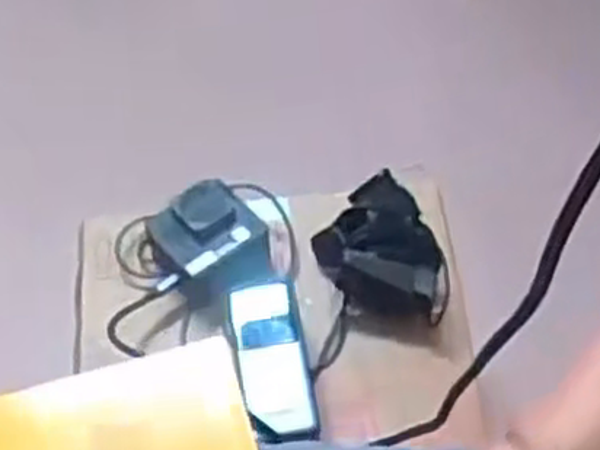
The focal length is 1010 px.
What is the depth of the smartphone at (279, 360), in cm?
75.0
